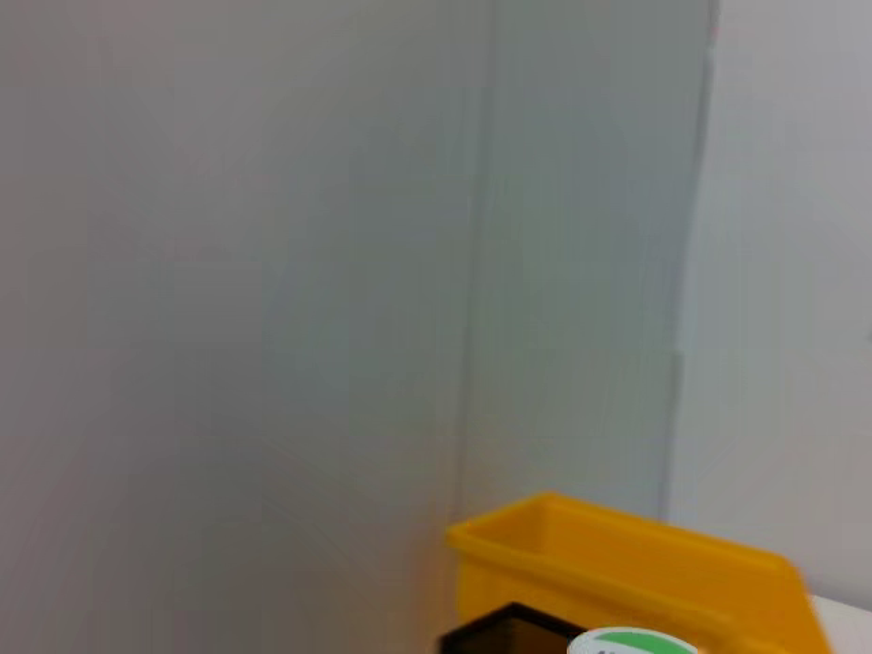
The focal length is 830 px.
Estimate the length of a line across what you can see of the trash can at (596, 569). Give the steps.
Physical size ≈ 23.2 cm
Edges: (456, 552), (810, 596)
Apparent size = √((810 − 456)² + (596 − 552)²) = 357 px
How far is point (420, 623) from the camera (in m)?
0.591
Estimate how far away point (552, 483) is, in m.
0.722
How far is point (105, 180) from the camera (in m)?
0.367
